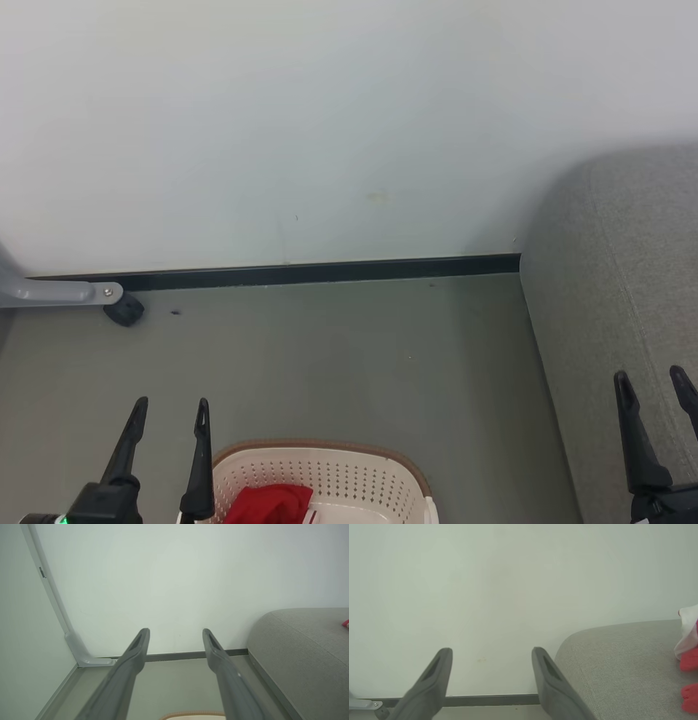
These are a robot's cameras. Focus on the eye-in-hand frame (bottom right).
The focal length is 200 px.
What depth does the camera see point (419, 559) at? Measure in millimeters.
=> Around 547 millimeters.
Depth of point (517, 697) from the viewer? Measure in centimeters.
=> Around 72.4 centimeters.
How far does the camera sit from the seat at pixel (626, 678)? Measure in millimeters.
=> Around 339 millimeters.
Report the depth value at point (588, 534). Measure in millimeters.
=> Around 521 millimeters.
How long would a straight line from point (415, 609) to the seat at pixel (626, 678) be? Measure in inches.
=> Around 23.1 inches.
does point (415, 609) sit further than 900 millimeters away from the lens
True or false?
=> False.
